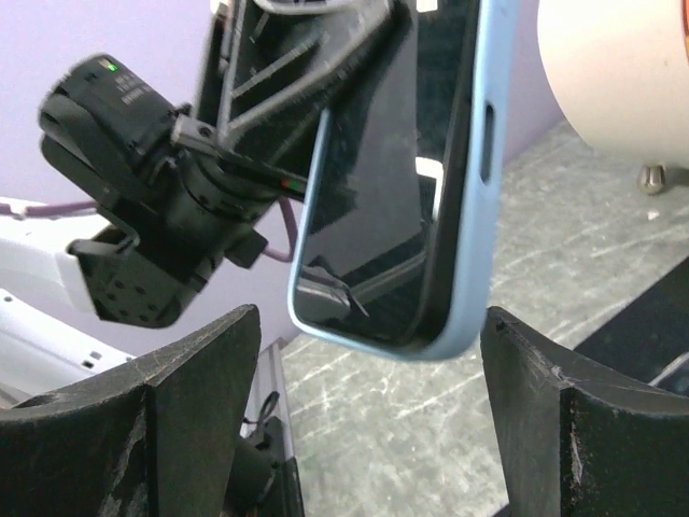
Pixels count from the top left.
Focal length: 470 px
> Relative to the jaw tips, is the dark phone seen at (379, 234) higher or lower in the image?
higher
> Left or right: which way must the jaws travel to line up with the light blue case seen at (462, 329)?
right
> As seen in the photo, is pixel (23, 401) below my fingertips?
yes
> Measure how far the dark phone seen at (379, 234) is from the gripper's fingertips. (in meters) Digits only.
0.036
